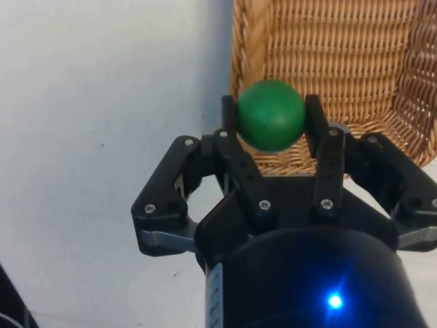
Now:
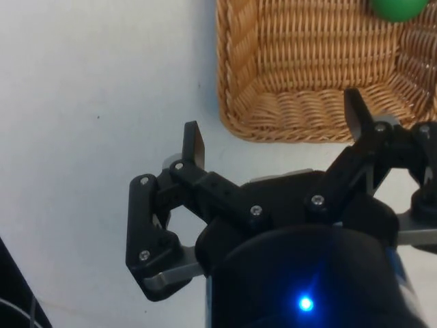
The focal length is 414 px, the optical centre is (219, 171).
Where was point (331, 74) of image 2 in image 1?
[331, 110]
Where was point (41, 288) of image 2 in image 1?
[34, 300]
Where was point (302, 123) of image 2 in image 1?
[303, 159]
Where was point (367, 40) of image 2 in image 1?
[367, 82]
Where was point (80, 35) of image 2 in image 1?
[87, 66]
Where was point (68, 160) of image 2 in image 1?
[68, 183]
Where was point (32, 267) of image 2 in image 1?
[26, 282]
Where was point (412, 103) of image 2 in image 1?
[407, 142]
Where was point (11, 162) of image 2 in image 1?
[9, 184]
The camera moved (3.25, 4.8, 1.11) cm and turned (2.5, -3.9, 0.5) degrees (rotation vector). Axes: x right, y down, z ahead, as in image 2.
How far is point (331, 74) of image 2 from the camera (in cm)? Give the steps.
Same point in image 1: (331, 110)
Lens distortion: small
With the camera's turn undone = (331, 110) rotated by (-2.5, 3.9, -0.5) degrees = (361, 126)
Shift in y = 126 - 74 = 52 px
Pixels from centre = 126 - 171 = -45 px
Depth = (focal length * move down - pixels from centre * move ahead) / shift = (414 * 4.8 - (-45) * 1.11) / 52 = (1987.2 - (-49.95)) / 52 = 2037.15 / 52 = 39.2 cm
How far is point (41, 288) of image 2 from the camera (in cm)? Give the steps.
Same point in image 1: (34, 300)
Lens distortion: small
With the camera's turn undone = (34, 300) rotated by (-2.5, 3.9, -0.5) degrees = (66, 318)
Shift in y = 318 - 288 = 30 px
Pixels from centre = 318 - 171 = 147 px
Depth = (focal length * move down - pixels from centre * move ahead) / shift = (414 * 4.8 - 147 * 1.11) / 30 = (1987.2 - 163.17) / 30 = 1824.03 / 30 = 60.8 cm
